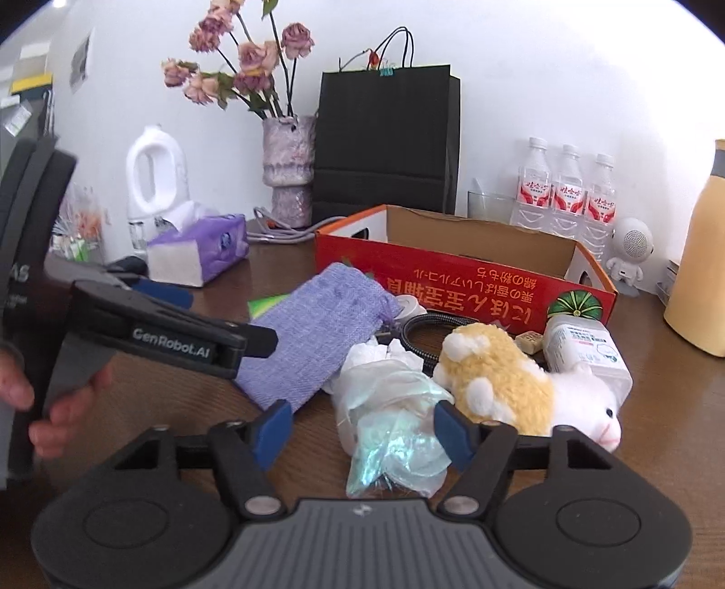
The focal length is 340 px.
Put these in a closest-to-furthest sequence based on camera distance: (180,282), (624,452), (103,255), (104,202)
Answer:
(624,452), (180,282), (104,202), (103,255)

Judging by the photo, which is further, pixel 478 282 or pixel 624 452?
pixel 478 282

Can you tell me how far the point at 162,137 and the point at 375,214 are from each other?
39.0cm

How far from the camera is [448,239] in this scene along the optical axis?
0.526 metres

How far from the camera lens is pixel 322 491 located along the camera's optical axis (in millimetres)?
173

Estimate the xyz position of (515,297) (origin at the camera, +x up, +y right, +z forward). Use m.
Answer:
(0.028, 0.148, 0.304)

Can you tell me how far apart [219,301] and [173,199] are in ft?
0.847

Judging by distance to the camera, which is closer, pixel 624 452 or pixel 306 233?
pixel 624 452

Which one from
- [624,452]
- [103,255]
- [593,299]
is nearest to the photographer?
[624,452]

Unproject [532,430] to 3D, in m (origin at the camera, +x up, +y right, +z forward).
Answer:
(-0.056, 0.090, 0.158)

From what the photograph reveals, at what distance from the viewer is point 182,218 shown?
0.385 metres

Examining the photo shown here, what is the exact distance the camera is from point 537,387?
166mm

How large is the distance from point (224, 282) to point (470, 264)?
1.024 feet

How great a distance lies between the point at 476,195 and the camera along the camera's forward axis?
53.5 cm

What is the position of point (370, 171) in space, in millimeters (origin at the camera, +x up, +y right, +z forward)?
(271, 11, 549)

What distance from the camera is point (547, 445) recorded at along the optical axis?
78 mm

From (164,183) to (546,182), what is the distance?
651 mm

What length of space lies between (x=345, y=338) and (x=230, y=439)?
0.174 m

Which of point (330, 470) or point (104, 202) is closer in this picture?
point (330, 470)

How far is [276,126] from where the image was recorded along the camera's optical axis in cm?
56.8

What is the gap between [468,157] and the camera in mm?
560

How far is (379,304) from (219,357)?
15.4 centimetres

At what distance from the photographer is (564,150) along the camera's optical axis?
451 millimetres
